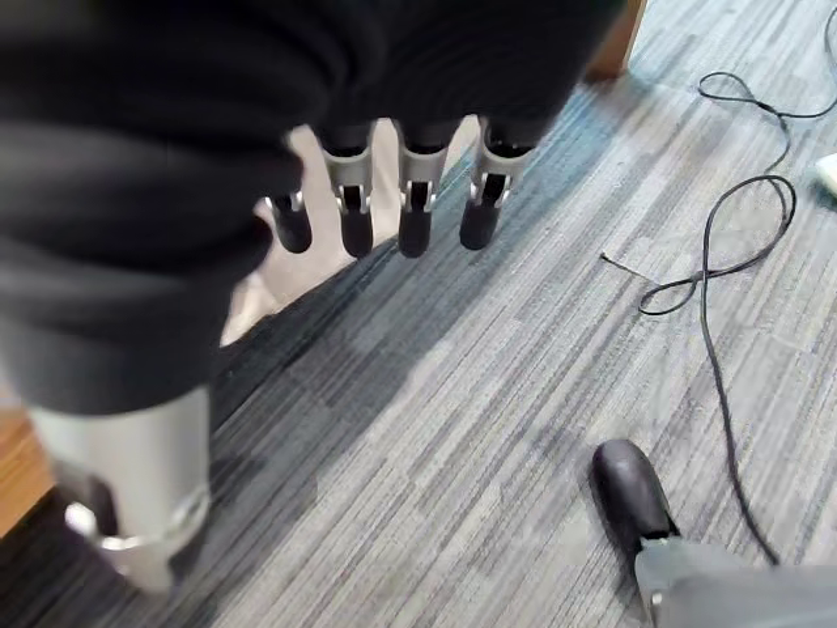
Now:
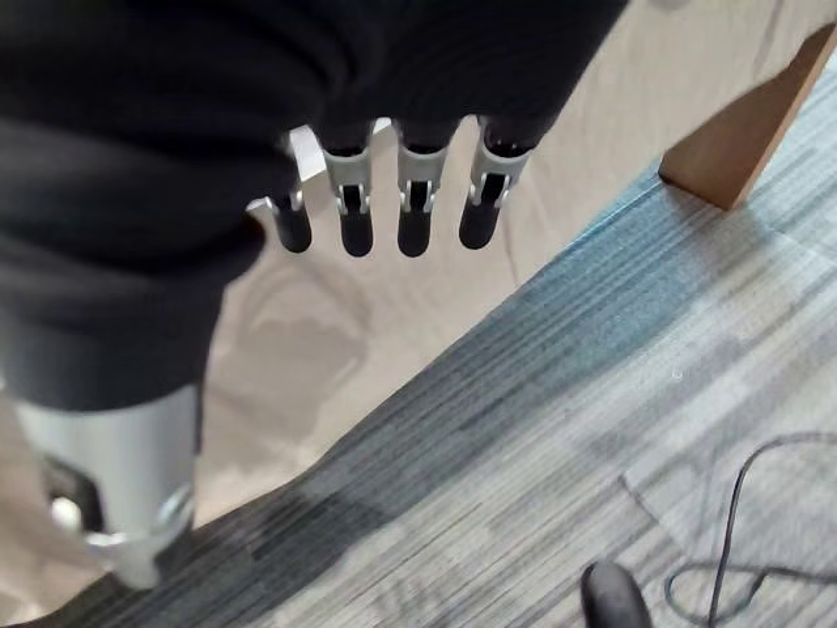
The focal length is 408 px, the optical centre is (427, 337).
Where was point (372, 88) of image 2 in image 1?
on the gripper
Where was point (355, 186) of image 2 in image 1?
on the gripper
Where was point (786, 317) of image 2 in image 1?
on the gripper
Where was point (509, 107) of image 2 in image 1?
on the gripper
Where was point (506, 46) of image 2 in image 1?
on the gripper
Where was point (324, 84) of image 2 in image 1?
on the gripper
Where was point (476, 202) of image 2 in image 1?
on the gripper
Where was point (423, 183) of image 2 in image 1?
on the gripper
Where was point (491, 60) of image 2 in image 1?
on the gripper
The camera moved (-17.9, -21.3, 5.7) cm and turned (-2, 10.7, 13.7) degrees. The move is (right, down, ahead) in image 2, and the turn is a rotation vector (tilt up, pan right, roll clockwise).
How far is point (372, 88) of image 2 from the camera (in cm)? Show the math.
Match in image 1: it moves with the camera, so can't triangulate
Estimated depth: about 7.5 cm
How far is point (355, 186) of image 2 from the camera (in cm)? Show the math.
Match in image 1: it moves with the camera, so can't triangulate
Estimated depth: about 14.7 cm
